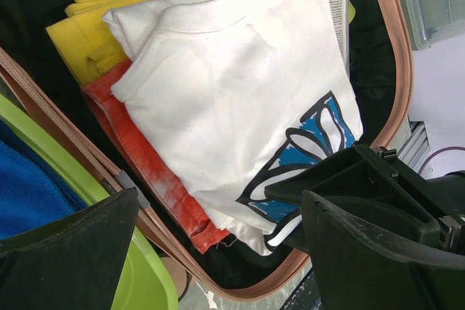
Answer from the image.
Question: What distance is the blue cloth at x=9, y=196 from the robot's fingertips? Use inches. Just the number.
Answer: 6.4

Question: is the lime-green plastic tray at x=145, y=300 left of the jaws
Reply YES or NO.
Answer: YES.

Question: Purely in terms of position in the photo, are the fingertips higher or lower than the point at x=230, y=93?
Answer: Lower.

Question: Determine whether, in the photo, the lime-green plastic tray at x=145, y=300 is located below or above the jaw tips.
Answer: Below.

